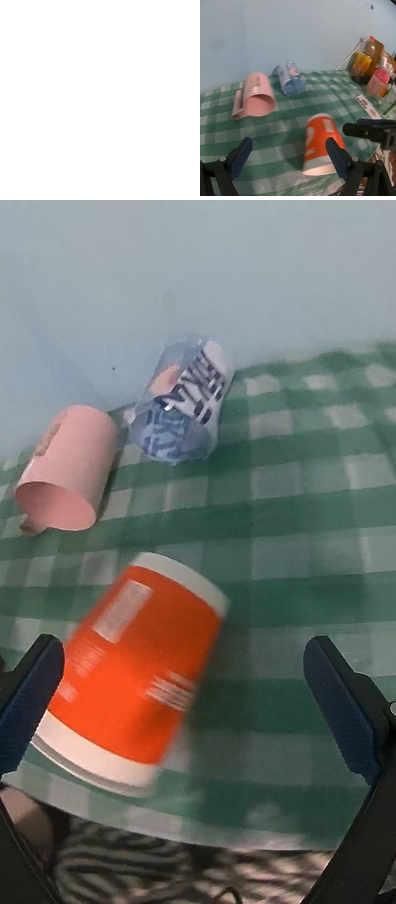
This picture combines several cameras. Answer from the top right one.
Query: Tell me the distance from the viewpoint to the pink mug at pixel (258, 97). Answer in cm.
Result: ~26.8 centimetres
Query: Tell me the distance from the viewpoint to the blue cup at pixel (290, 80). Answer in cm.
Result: ~24.8 centimetres
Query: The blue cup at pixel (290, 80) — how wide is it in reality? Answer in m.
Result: ~0.062 metres
